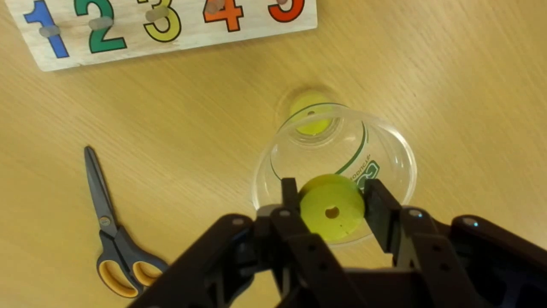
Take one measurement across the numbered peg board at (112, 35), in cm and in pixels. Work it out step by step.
True size ≈ 18.4 cm
Opposite edges: (22, 35), (272, 35)
Size in the image = 272 − 22 = 250 px
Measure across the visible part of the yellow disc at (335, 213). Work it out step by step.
True size ≈ 3.6 cm
Opposite edges: (315, 177), (348, 235)
Size in the image = √((348 − 315)² + (235 − 177)²) = 67 px
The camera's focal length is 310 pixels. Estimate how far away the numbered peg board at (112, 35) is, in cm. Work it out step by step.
Distance = focal length × true size ÷ size in the image = 310 × 18.4 ÷ 250 = 22.8 cm
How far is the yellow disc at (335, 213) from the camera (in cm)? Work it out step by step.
Distance = focal length × true size ÷ size in the image = 310 × 3.6 ÷ 67 = 16.7 cm
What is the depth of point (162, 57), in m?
0.252
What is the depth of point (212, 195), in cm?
32.0
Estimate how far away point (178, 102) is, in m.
0.271
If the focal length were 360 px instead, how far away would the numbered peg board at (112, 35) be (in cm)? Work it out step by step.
Distance = focal length × true size ÷ size in the image = 360 × 18.4 ÷ 250 = 26.5 cm
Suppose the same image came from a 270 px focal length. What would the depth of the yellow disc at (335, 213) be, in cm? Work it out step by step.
Distance = focal length × true size ÷ size in the image = 270 × 3.6 ÷ 67 = 14.5 cm
